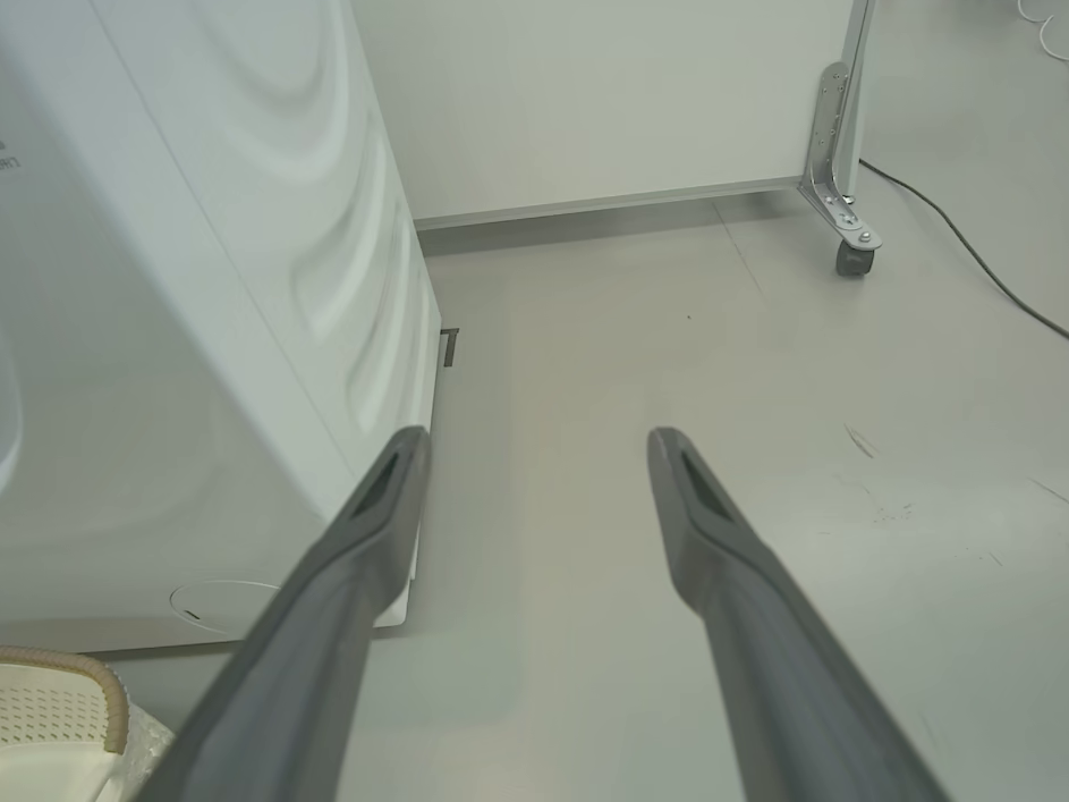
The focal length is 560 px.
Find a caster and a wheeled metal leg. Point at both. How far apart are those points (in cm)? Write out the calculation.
Caster: pixel (851, 261), depth ~ 72.1 cm
Wheeled metal leg: pixel (831, 202), depth ~ 77.3 cm
Difference in the image plane ~ 9.6 cm
Depth difference = 77.3 - 72.1 = 5.2 cm
Total distance = sqrt(difference in the image plane**2 + depth difference**2) = sqrt(9.6**2 + 5.2**2) = 10.9 cm
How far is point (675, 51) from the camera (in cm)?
68.0
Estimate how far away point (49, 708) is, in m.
0.369
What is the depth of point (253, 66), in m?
0.291
